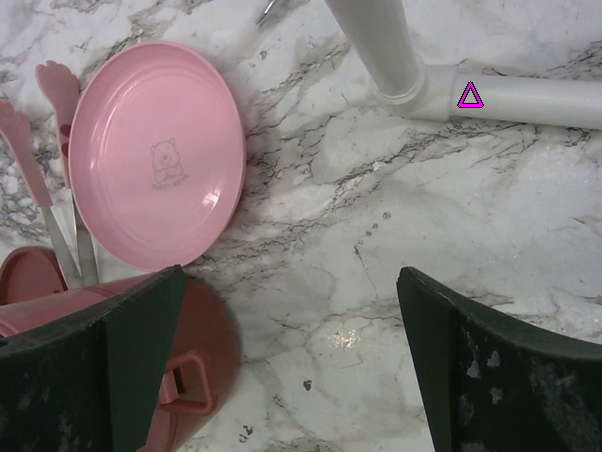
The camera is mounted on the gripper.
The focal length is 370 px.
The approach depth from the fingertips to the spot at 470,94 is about 123 millimetres.
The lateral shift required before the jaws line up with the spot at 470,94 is 108 millimetres to the right.
